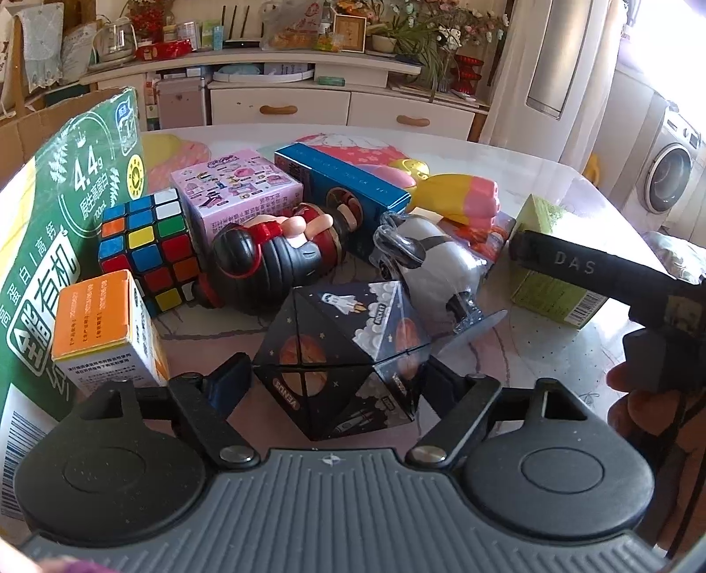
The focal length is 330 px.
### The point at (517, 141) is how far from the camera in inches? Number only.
43.2

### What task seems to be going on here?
Gripping a black folding puzzle

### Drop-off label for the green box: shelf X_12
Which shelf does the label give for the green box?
Shelf X_12

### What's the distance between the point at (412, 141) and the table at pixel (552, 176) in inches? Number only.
8.0

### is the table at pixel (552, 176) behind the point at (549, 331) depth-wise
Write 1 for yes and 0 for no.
1

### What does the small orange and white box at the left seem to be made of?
It seems to be made of thin cardboard.

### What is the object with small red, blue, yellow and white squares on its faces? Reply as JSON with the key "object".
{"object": "puzzle cube"}

